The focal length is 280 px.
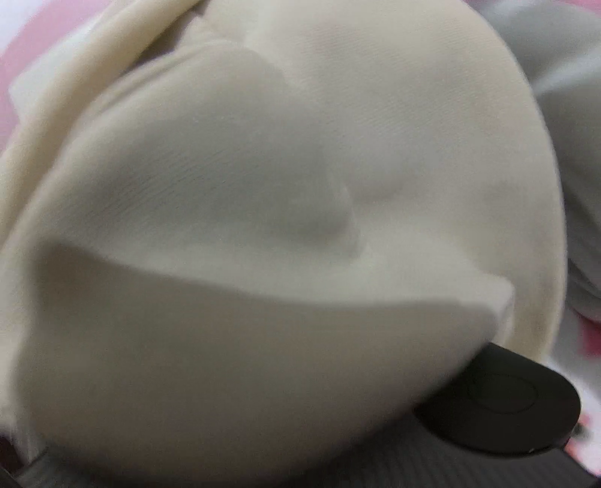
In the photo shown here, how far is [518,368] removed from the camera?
5.0 centimetres

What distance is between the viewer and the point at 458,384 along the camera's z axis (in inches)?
2.03

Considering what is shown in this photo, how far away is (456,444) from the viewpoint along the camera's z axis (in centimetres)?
3.5

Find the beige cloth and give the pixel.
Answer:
(262, 225)
